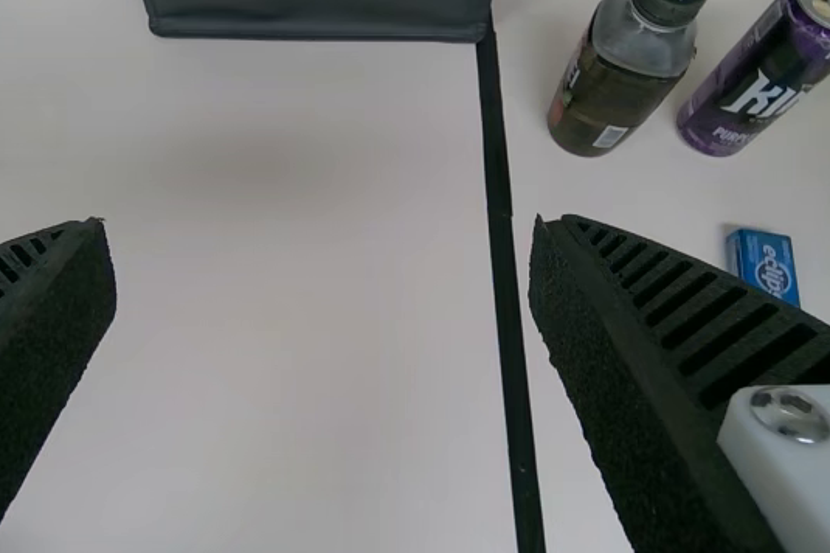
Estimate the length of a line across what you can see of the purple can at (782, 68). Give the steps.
Real span ≈ 5.7 cm
Endpoints: (749, 31), (804, 94)
Apparent span = sqrt((804 - 749)^2 + (94 - 31)^2) = 84 px
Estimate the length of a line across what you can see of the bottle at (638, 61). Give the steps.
Real span ≈ 6.6 cm
Endpoints: (584, 34), (677, 81)
Apparent span = sqrt((677 - 584)^2 + (81 - 34)^2) = 104 px
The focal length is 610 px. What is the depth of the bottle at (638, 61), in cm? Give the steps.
Depth = focal length * real span / apparent span = 610 * 6.6 / 104 = 38.7 cm
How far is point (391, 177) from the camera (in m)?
0.486
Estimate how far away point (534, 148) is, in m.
0.498
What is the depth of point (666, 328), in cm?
8.0
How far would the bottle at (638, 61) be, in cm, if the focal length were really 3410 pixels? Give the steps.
Depth = focal length * real span / apparent span = 3410 * 6.6 / 104 = 216.4 cm
